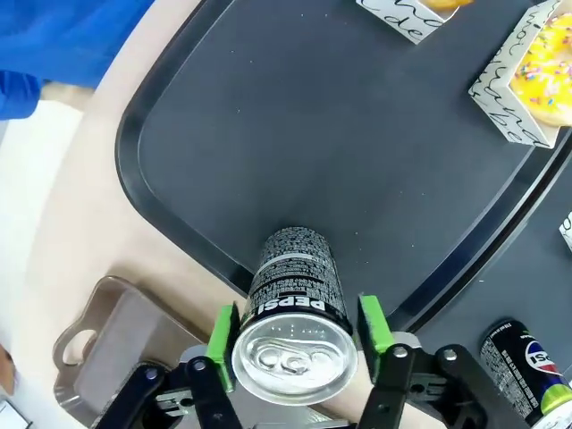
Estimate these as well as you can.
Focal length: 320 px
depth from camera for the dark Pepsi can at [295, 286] 0.126m.
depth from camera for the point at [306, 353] 0.107m.
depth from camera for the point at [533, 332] 0.238m.
